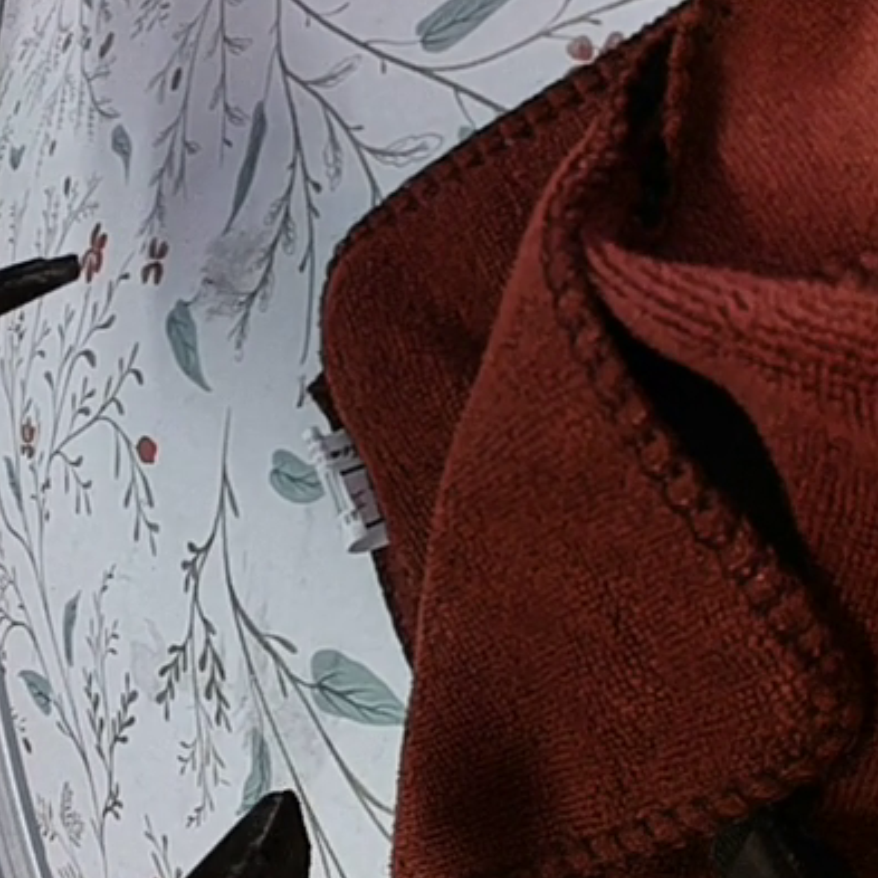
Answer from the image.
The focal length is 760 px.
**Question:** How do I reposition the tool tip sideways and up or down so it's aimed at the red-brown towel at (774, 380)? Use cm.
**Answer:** right 2.4; up 6.3

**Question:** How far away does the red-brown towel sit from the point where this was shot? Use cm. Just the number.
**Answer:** 6.9

